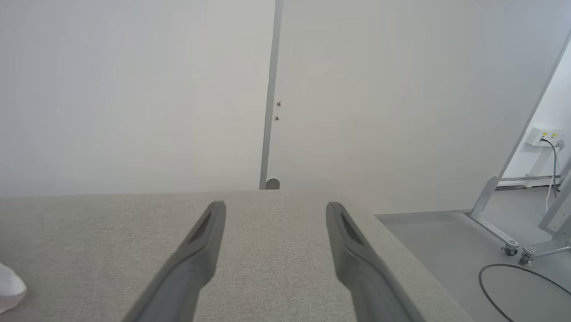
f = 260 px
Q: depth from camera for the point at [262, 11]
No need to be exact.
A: 52 cm
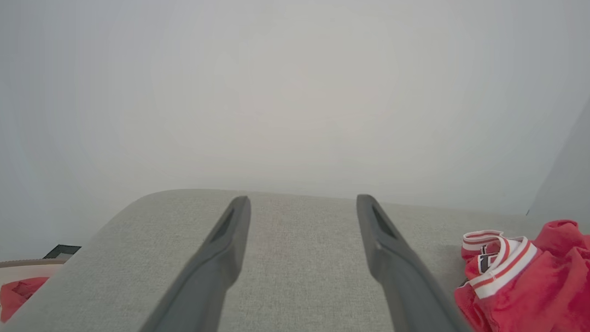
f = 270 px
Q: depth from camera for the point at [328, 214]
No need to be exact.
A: 41 cm
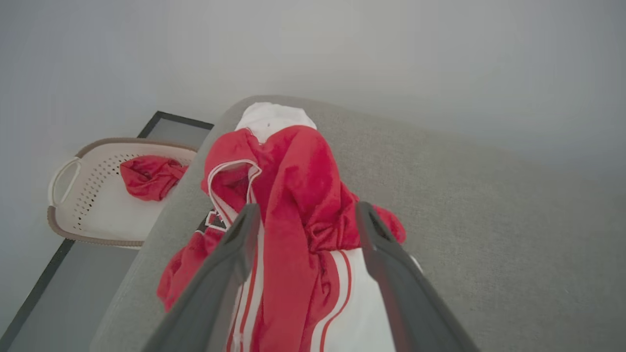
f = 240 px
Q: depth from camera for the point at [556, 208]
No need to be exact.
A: 30 cm
